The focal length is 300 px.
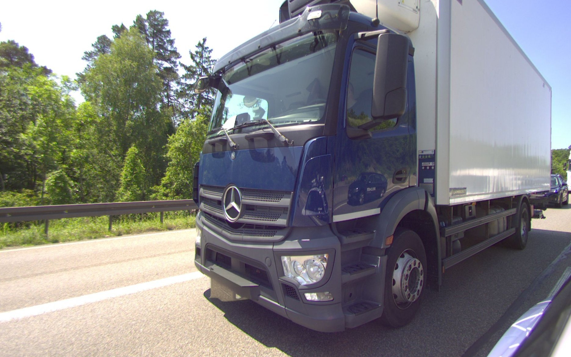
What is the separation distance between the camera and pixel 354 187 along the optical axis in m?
2.58

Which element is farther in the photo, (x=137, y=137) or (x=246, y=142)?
(x=137, y=137)

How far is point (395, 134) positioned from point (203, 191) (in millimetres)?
2336

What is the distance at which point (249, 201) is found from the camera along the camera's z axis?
299cm

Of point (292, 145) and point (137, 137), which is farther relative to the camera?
point (137, 137)

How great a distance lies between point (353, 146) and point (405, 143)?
32.2 inches

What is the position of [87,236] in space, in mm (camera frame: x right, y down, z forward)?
(-4945, 1382, 7473)

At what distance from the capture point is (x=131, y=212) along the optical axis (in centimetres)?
794

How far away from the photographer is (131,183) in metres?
18.2

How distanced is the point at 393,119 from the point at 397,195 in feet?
2.38

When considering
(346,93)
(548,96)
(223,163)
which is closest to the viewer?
(346,93)

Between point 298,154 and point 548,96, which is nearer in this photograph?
point 298,154

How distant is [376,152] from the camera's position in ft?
9.05

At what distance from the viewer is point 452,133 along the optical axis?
3.56m

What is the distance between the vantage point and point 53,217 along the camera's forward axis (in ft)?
22.4

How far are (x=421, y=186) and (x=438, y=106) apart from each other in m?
0.93

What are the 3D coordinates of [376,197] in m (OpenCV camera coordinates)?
(0.83, 0.17, 2.78)

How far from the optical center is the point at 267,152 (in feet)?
9.35

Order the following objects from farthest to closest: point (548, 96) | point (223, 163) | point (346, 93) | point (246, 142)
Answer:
point (548, 96), point (223, 163), point (246, 142), point (346, 93)

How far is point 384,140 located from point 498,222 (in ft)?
12.6

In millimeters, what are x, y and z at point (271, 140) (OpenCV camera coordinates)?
(-132, -349, 2846)

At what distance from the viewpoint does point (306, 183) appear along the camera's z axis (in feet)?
8.17

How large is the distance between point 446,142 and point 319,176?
2.01 meters
